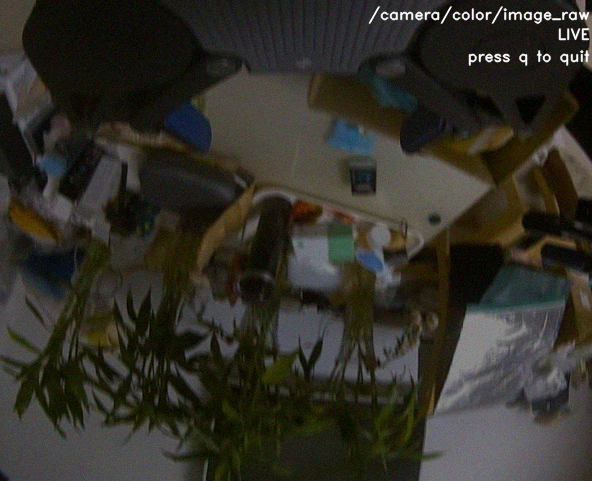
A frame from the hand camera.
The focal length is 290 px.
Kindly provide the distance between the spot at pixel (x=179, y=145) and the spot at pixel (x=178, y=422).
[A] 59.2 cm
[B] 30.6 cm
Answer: [A] 59.2 cm
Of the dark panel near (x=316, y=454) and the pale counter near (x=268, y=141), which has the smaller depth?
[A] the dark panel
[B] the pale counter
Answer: [B] the pale counter
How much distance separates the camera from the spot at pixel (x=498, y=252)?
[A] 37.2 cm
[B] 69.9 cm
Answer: [B] 69.9 cm
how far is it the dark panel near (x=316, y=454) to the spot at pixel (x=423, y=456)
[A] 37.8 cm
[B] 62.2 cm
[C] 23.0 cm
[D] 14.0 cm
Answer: [B] 62.2 cm
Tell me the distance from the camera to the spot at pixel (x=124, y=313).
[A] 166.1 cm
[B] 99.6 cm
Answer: [B] 99.6 cm
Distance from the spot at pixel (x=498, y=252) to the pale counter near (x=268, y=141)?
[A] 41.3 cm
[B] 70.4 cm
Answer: [B] 70.4 cm
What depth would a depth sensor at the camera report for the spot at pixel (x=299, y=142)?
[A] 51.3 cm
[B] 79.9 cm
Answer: [A] 51.3 cm
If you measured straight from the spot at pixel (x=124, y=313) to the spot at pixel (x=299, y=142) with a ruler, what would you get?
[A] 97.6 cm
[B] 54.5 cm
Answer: [A] 97.6 cm
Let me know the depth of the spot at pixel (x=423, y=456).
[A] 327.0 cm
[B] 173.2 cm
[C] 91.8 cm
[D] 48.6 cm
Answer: [D] 48.6 cm
